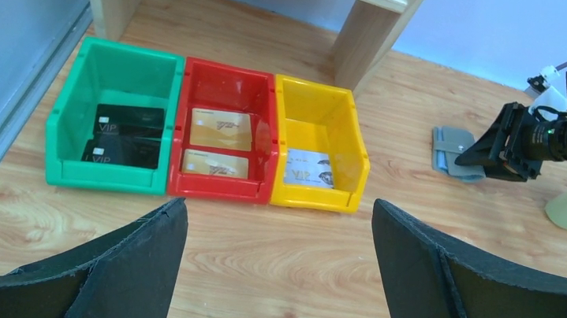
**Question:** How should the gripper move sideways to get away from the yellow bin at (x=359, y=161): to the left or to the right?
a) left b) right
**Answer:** a)

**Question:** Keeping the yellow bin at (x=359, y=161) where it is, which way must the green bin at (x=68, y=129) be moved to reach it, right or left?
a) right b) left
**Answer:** a)

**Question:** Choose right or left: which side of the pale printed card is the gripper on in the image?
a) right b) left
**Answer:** b)

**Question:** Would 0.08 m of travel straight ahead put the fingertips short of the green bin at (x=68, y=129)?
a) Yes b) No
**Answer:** a)

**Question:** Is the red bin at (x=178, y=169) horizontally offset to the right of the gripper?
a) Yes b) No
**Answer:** b)

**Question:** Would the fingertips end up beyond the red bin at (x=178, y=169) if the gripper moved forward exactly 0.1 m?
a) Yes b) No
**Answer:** b)

